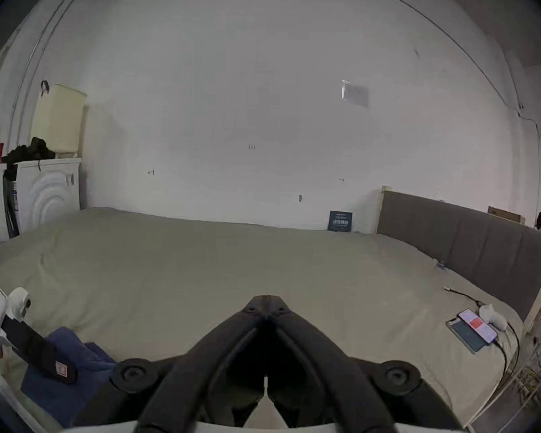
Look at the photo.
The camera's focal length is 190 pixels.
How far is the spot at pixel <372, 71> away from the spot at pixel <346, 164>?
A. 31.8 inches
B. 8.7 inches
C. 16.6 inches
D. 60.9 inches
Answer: A.
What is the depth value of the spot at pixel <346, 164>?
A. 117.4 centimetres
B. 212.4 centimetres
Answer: A.
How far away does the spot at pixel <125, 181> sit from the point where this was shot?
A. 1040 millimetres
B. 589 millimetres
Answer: A.
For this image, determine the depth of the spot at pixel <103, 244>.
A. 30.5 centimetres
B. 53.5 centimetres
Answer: B.
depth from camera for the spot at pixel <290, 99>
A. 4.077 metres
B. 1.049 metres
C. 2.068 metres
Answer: B.
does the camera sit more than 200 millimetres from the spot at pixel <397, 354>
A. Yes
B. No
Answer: A.
